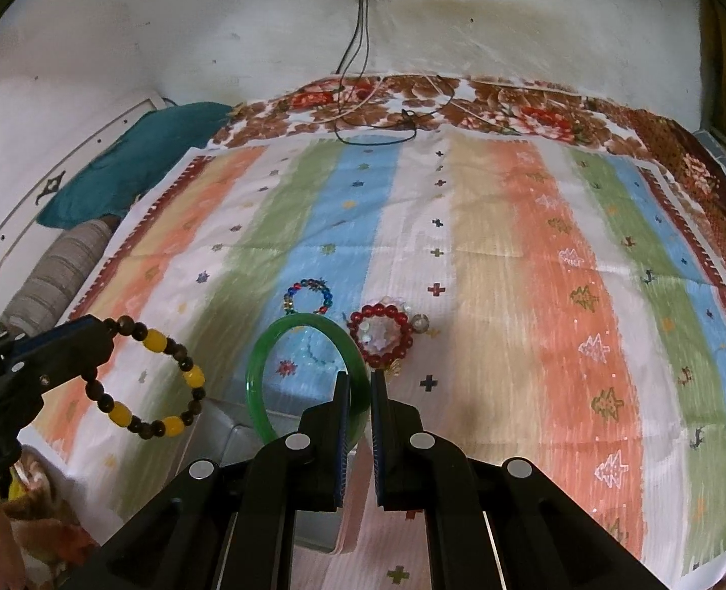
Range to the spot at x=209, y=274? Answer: Depth: 423 mm.
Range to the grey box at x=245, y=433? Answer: Depth: 258 mm.
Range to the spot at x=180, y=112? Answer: Depth: 781 mm.
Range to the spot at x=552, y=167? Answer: Depth: 499 mm.
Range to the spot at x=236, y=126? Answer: Depth: 828 mm.
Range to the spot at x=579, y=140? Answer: Depth: 565 mm.
